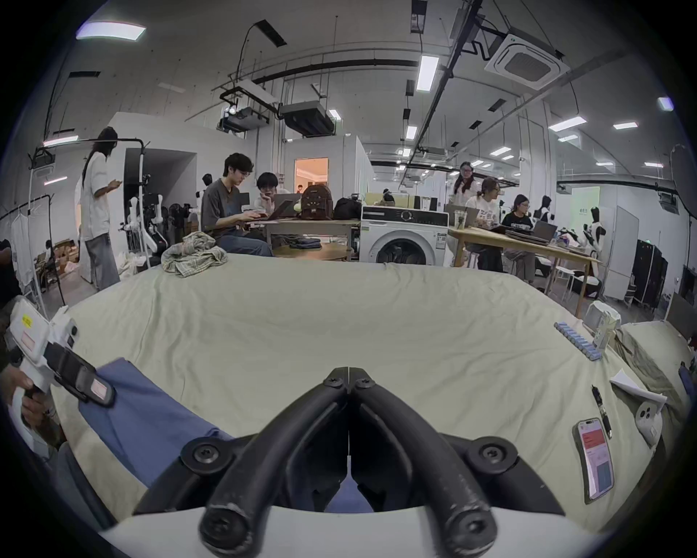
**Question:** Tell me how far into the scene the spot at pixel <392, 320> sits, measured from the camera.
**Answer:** 1.6 feet.

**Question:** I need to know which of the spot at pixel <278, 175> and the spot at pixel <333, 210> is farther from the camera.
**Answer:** The spot at pixel <278, 175>.

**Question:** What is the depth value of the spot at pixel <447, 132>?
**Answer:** 19.8 feet.

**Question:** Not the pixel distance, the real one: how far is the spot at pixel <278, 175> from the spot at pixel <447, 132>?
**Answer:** 21.2 feet.

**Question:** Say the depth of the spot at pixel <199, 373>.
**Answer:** 0.9 feet.

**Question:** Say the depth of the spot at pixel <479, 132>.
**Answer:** 17.9 feet.

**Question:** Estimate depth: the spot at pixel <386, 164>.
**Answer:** 22.6 feet.

